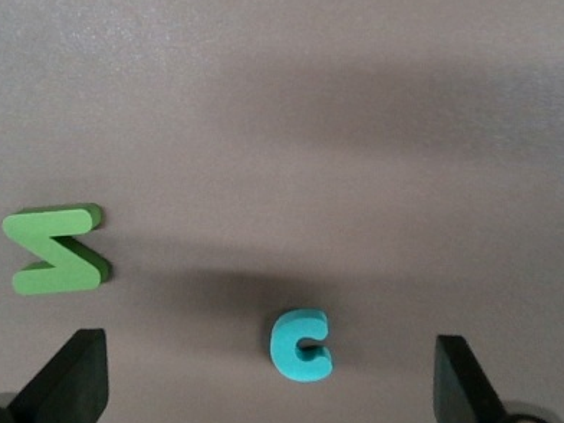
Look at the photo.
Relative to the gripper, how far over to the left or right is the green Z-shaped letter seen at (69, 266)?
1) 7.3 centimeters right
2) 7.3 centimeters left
2

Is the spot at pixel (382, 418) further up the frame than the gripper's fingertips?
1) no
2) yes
1

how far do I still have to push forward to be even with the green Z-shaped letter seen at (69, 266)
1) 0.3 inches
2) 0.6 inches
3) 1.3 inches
3

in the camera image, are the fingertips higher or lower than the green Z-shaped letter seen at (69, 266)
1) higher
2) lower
2

